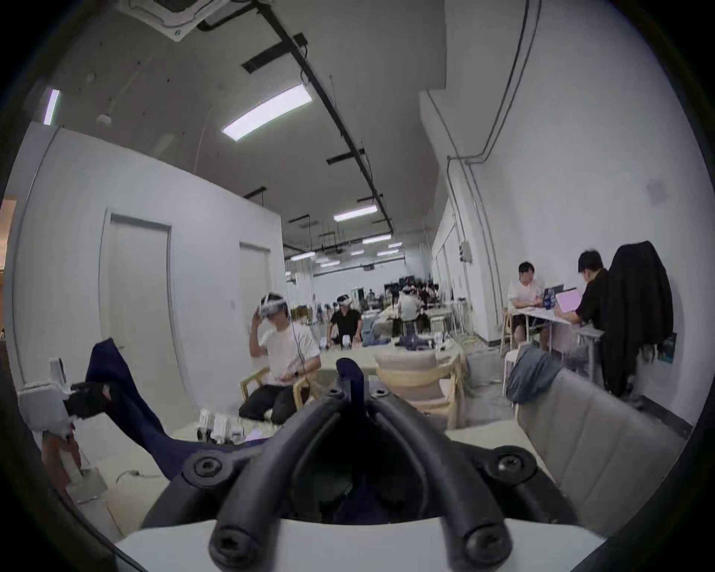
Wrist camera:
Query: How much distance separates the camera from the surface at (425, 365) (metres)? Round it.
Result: 1.1 m.
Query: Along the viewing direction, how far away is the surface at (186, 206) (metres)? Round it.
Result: 1.9 m.
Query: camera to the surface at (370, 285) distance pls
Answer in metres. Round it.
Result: 7.8 m.
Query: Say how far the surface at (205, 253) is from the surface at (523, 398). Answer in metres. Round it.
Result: 3.2 m.
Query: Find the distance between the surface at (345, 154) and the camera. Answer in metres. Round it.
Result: 5.4 m.
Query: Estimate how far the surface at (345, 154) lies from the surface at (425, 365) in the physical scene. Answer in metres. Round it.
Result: 6.1 m.
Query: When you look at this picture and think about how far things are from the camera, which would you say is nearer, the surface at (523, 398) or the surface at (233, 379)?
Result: The surface at (523, 398).
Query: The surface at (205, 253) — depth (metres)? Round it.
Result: 2.2 m.
